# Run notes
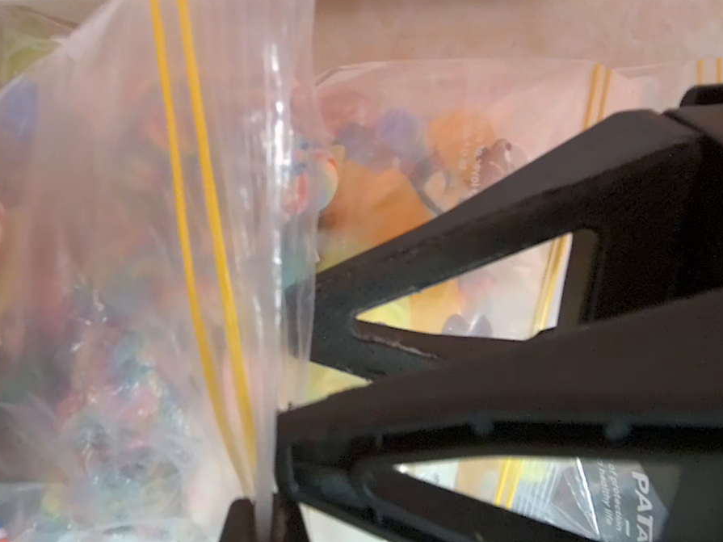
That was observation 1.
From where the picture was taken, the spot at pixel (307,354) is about 13 centimetres away.
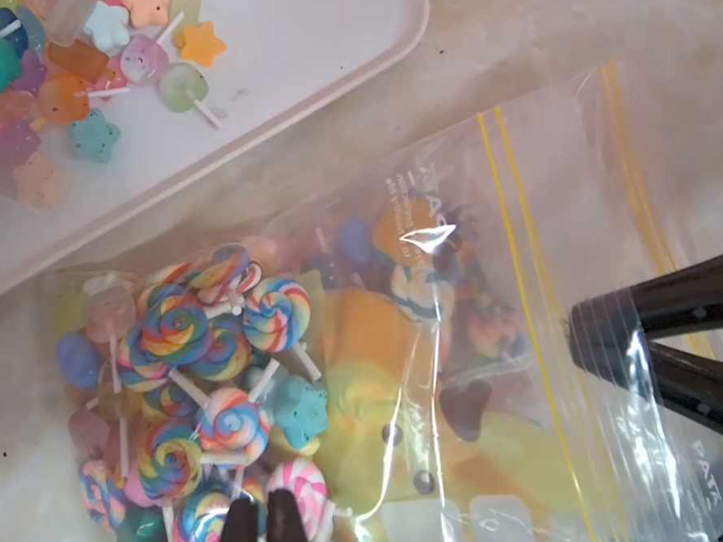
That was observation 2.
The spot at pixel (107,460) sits 20 centimetres from the camera.
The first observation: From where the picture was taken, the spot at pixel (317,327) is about 13 centimetres away.
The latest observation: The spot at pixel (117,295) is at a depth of 20 centimetres.
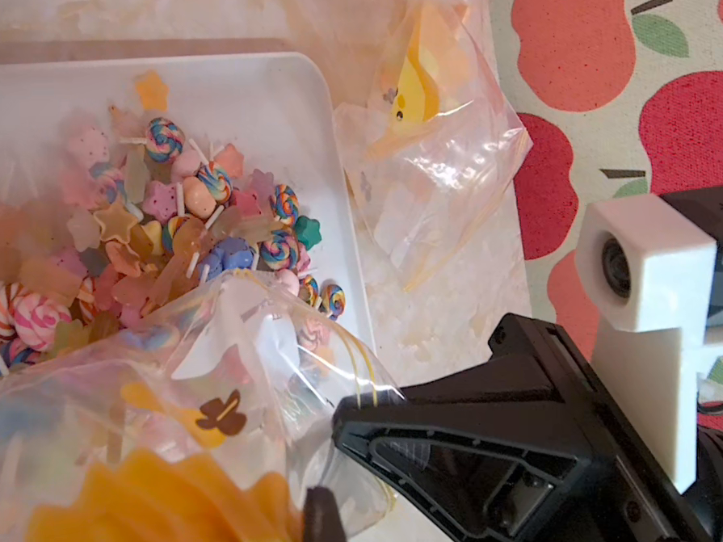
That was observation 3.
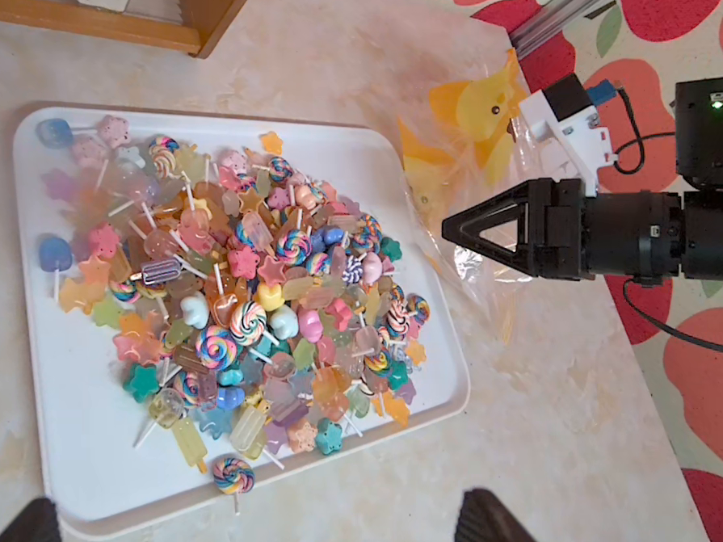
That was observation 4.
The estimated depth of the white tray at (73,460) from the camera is 31 centimetres.
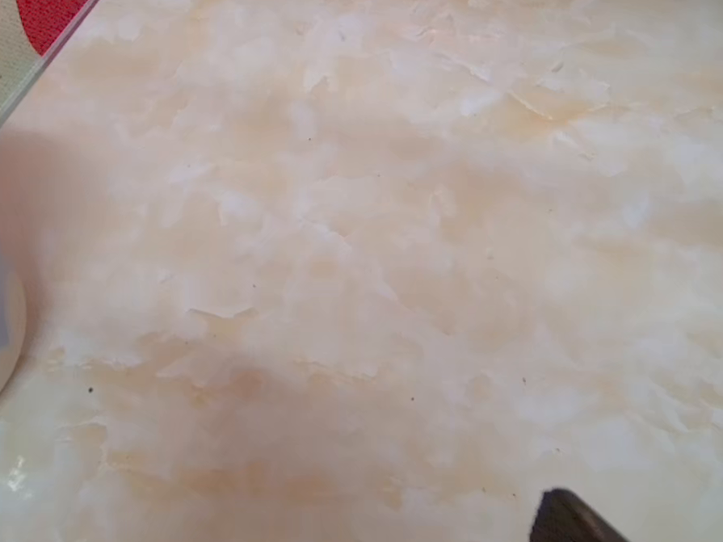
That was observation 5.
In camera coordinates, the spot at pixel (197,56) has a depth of 29 centimetres.
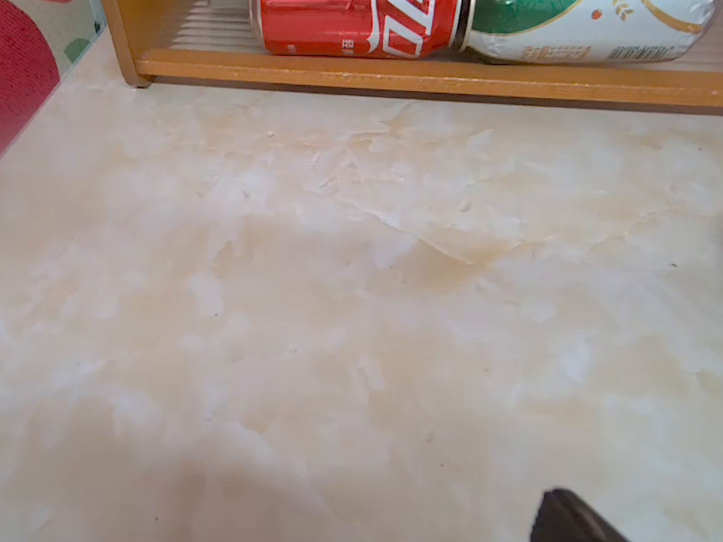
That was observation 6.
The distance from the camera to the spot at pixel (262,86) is 34 centimetres.
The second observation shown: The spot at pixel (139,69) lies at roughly 24 centimetres from the camera.
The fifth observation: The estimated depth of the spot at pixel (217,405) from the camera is 20 centimetres.
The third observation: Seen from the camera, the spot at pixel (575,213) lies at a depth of 75 centimetres.
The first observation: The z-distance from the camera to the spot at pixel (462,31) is 26 centimetres.
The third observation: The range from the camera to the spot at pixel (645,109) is 68 centimetres.
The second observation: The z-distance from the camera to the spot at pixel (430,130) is 28 centimetres.
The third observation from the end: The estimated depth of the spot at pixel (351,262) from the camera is 45 centimetres.
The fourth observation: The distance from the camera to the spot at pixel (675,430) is 83 centimetres.
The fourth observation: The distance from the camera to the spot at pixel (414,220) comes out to 58 centimetres.
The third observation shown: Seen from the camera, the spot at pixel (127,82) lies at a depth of 28 centimetres.
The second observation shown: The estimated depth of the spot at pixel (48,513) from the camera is 22 centimetres.
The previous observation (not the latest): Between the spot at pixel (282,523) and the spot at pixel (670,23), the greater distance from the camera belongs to the spot at pixel (670,23).
